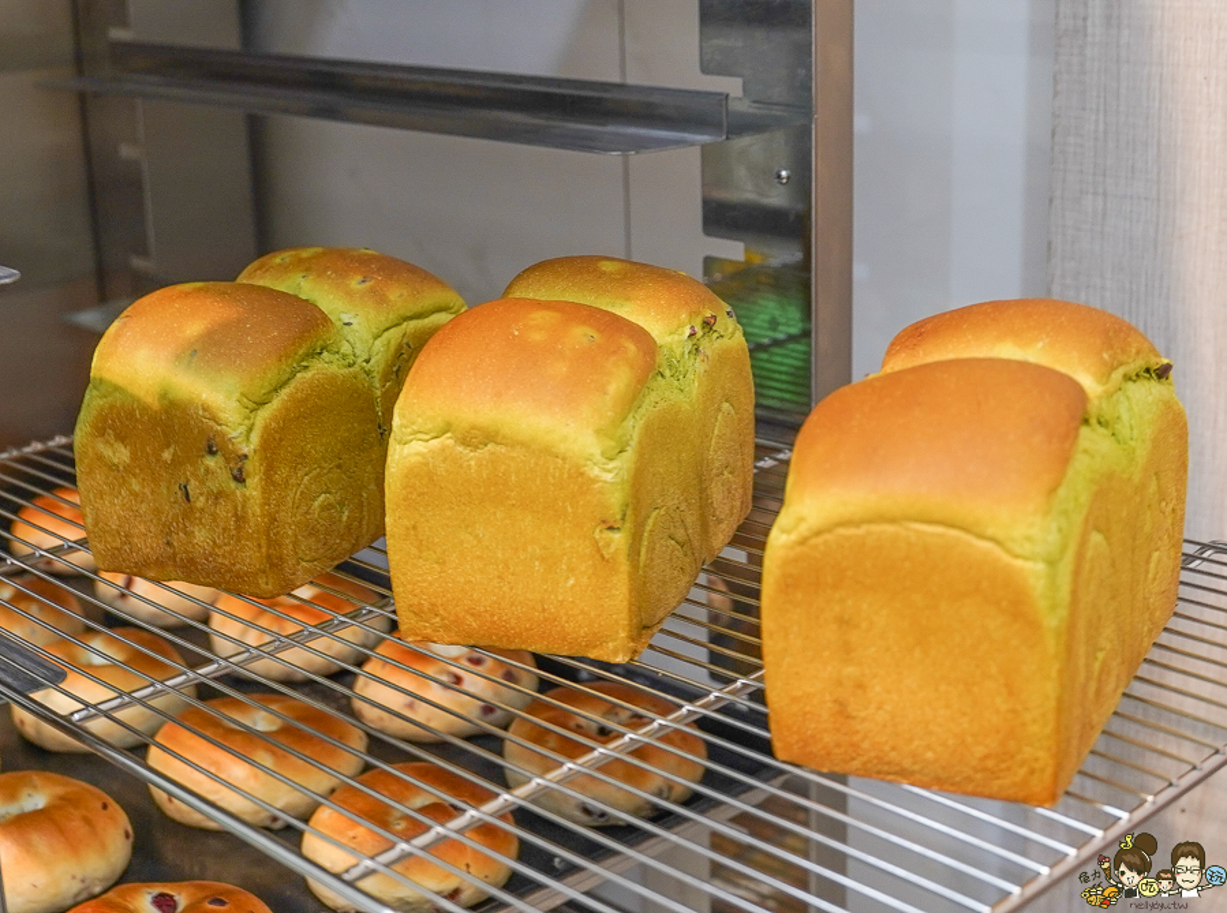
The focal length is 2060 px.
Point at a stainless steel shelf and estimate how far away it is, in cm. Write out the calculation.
Pixel: (437, 101)
Opposite edges: (55, 79), (803, 123)
Size in pixels = sqrt((803 - 55)^2 + (123 - 79)^2) = 749 px
Actual size ≈ 36.0 cm
Distance = focal length * actual size / size in pixels = 2060 * 36.0 / 749 = 99.0 cm
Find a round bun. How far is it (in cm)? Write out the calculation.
Pixel: (257, 749)
Opposite edges: (150, 766), (363, 749)
Size in pixels = sqrt((363 - 150)^2 + (766 - 749)^2) = 214 px
Actual size ≈ 9.8 cm
Distance = focal length * actual size / size in pixels = 2060 * 9.8 / 214 = 94.3 cm
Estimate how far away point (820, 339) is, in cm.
96.0
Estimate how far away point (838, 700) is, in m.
0.735
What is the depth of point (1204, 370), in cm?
99.7
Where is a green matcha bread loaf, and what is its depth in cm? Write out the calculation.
Pixel: (975, 550)
Opposite edges: (864, 775), (1093, 309)
Size in pixels = sqrt((1093 - 864)^2 + (775 - 309)^2) = 519 px
Actual size ≈ 18.3 cm
Distance = focal length * actual size / size in pixels = 2060 * 18.3 / 519 = 72.6 cm
